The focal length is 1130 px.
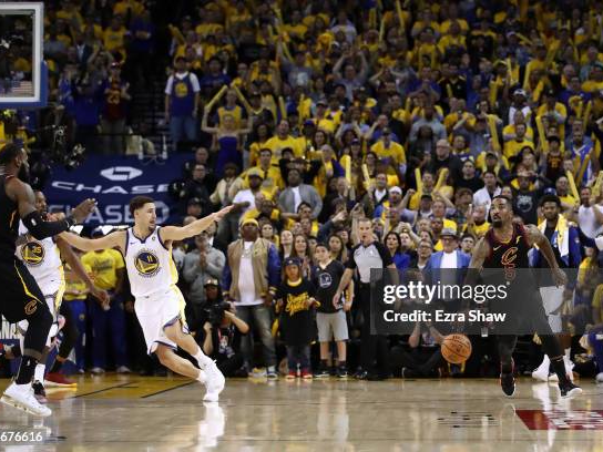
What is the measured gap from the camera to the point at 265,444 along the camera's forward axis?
336 inches

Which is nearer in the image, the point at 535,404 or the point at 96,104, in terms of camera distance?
the point at 535,404

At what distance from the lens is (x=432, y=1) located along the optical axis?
2390 centimetres

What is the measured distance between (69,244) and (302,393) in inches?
127

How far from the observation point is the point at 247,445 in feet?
27.7

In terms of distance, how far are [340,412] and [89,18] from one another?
15.2m

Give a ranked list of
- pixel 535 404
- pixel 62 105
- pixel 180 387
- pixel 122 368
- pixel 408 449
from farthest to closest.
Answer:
pixel 62 105 → pixel 122 368 → pixel 180 387 → pixel 535 404 → pixel 408 449

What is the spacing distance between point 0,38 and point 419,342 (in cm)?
699

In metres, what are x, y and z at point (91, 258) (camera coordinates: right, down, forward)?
(-3.12, 0.49, 16.79)

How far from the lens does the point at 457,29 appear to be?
22.3 m

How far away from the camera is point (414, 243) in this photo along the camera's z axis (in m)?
16.5

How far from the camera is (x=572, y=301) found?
1568 cm

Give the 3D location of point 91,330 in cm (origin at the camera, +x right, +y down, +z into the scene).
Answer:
(-316, 158, 1702)

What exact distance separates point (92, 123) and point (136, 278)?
405 inches

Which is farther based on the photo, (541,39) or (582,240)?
(541,39)

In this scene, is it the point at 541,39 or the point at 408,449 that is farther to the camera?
the point at 541,39

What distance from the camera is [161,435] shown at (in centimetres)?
907

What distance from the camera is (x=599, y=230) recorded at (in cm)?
1666

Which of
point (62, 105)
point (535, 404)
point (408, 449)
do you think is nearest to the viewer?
point (408, 449)

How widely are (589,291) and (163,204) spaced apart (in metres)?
7.47

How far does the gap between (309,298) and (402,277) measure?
1346mm

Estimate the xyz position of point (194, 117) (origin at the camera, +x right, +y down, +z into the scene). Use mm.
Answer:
(-1994, -2015, 21077)

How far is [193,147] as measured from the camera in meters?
21.0
